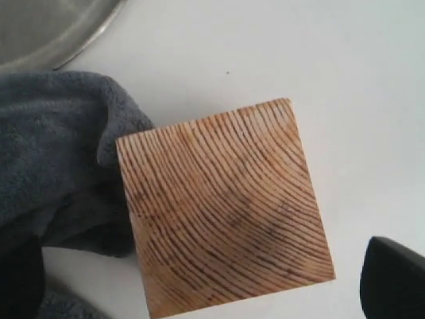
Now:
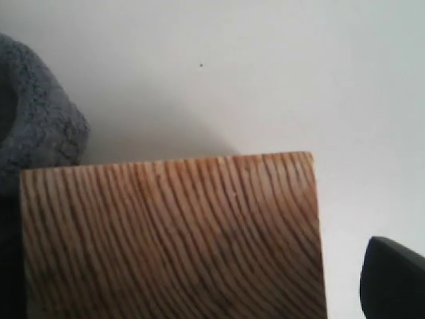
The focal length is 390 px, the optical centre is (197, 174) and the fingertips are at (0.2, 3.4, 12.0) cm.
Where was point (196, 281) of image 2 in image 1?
[226, 190]
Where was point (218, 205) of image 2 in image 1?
[233, 141]
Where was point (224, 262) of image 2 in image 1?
[242, 176]
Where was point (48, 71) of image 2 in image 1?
[123, 89]
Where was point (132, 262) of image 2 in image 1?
[185, 182]
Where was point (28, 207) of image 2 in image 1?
[123, 158]
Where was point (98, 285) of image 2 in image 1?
[167, 198]
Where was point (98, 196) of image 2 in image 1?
[159, 146]
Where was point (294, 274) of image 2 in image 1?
[289, 177]
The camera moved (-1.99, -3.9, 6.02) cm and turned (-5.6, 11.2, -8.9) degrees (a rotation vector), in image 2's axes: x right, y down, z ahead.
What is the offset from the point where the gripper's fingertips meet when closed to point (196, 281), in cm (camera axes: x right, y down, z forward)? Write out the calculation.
Match in image 1: (226, 190)
Lens distortion: small
Corrected for the turn = (226, 190) rotated by (5.6, -11.2, 8.9) degrees = (150, 150)
Parallax in y = 150 - 281 = -131 px
Pixels from centre = 150 - 174 = -24 px
Depth = (focal length * move down - pixels from centre * move ahead) / parallax = (390 * (-3.9) - (-24) * 6.02) / (-131) = (-1521 - (-144.48)) / (-131) = -1376.52 / (-131) = 10.5 cm
Right of the camera = (x - centre x) * depth / focal length = (196 - 197) * 10.5 / 390 = 0.0 cm
Down from the camera = (y - centre y) * depth / focal length = (281 - 174) * 10.5 / 390 = 2.9 cm
Offset = (right, down, depth) - fingertips = (0.0, 2.9, 10.5) - (0.2, 3.4, 12.0) = (-0.2, -0.5, -1.5) cm
Between the fingers? yes
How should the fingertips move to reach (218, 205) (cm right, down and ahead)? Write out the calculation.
Match in image 1: (233, 141)
Lens distortion: small
Corrected for the turn = (233, 141) rotated by (5.6, -11.2, 8.9) degrees = (164, 102)
Parallax in y = 102 - 205 = -103 px
Pixels from centre = 102 - 174 = -72 px
Depth = (focal length * move down - pixels from centre * move ahead) / parallax = (390 * (-3.9) - (-72) * 6.02) / (-103) = (-1521 - (-433.44)) / (-103) = -1087.56 / (-103) = 10.6 cm
Right of the camera = (x - centre x) * depth / focal length = (218 - 197) * 10.6 / 390 = 0.6 cm
Down from the camera = (y - centre y) * depth / focal length = (205 - 174) * 10.6 / 390 = 0.8 cm
Offset = (right, down, depth) - fingertips = (0.6, 0.8, 10.6) - (0.2, 3.4, 12.0) = (0.4, -2.6, -1.4) cm
Between the fingers? no
